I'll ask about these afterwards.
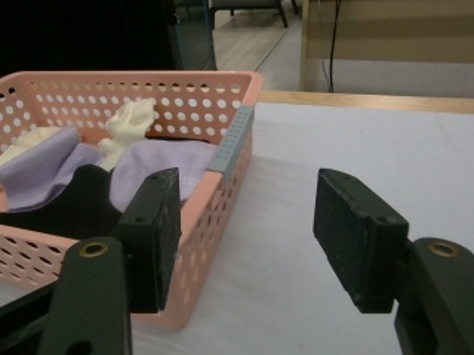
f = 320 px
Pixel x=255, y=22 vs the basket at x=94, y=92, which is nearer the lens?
the basket at x=94, y=92
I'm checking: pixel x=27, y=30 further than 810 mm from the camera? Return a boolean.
true
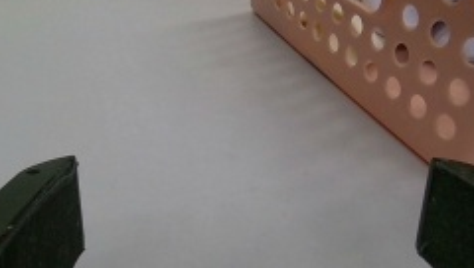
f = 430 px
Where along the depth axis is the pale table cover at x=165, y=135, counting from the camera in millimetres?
217 mm
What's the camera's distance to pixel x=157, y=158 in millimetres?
203 mm
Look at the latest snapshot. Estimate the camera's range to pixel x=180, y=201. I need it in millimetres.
181 mm
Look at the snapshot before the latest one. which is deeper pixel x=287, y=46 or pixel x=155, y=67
pixel x=287, y=46
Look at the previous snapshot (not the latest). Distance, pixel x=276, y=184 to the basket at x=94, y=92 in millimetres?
217 mm
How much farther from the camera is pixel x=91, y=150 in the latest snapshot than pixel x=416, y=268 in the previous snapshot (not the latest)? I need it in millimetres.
141 mm
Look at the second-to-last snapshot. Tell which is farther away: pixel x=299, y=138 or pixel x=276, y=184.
pixel x=299, y=138
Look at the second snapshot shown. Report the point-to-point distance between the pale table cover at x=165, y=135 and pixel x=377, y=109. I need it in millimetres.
108 mm
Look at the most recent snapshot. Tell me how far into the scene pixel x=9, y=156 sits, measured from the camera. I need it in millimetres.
201 mm
